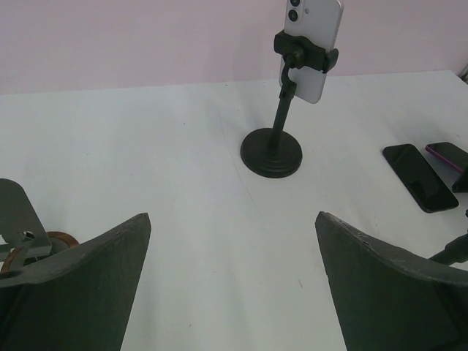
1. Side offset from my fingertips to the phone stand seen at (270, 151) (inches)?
right 2.5in
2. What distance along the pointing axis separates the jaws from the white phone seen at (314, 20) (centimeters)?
27.7cm
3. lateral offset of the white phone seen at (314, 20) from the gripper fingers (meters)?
right 0.096m
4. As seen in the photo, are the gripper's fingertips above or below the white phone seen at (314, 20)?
below
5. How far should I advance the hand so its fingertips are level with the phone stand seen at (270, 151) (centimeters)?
27.7cm
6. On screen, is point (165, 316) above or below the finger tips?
below
